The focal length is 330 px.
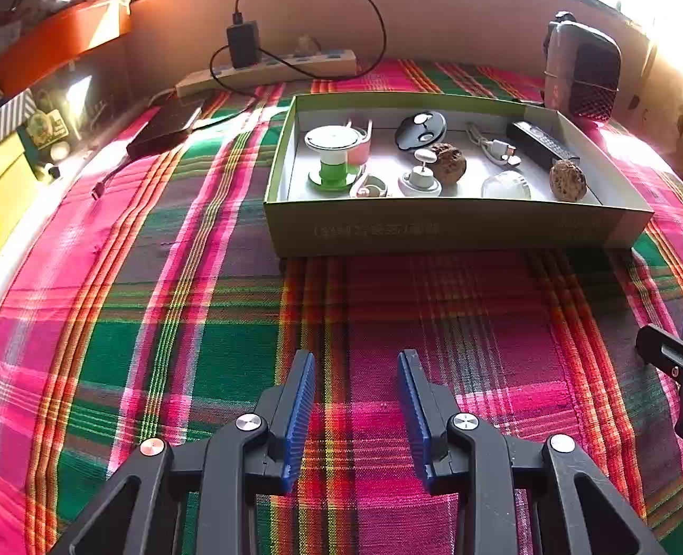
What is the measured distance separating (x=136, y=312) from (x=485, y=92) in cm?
44.3

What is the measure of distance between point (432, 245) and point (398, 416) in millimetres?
86

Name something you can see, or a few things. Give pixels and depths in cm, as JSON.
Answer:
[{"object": "black phone", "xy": [164, 128], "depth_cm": 27.8}, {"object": "black remote", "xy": [539, 143], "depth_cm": 20.4}, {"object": "green-and-white spool", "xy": [331, 156], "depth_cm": 18.1}, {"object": "shallow green box", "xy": [455, 231], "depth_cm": 15.2}]

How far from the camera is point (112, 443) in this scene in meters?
0.10

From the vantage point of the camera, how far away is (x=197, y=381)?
127 mm

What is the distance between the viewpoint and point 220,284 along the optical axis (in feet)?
0.52

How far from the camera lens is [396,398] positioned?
0.12 meters

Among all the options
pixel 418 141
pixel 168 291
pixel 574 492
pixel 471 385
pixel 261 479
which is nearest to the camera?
pixel 574 492

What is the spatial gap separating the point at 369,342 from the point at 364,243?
4.9 centimetres

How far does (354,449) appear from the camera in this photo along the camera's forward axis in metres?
0.11

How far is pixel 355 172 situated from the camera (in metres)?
0.21

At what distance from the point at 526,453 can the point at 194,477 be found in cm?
8.5

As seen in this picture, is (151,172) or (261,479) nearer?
(261,479)

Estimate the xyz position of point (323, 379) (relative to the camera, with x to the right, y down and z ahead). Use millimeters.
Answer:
(-7, 41, 126)

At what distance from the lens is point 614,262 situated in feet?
0.51

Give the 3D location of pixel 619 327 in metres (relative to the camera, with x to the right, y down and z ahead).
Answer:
(0.151, 0.027, 0.128)

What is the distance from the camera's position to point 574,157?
0.633 feet

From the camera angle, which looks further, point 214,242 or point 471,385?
point 214,242
